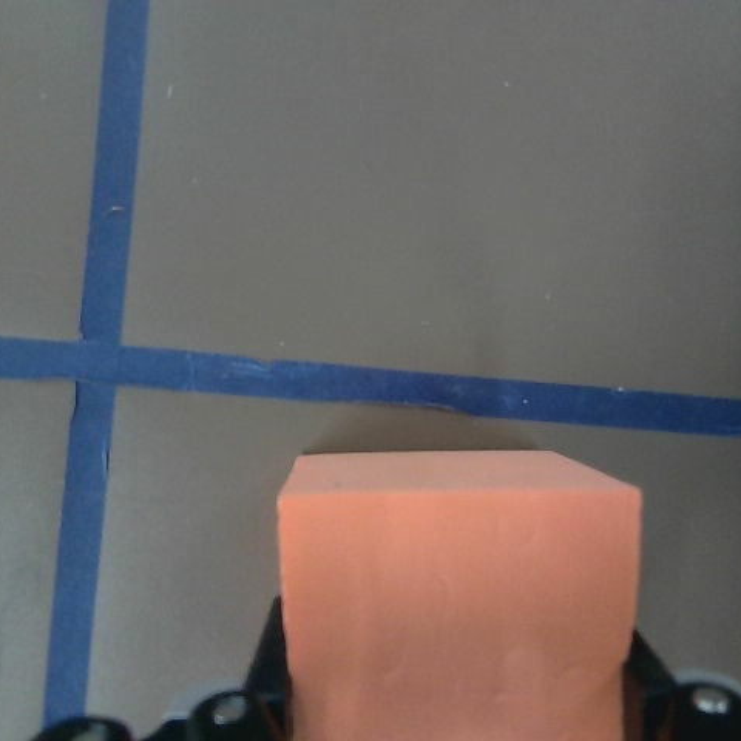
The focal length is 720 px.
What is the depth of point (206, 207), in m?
0.176
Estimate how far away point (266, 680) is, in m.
0.116
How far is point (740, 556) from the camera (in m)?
0.185
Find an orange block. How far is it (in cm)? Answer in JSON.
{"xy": [462, 585], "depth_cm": 11.7}
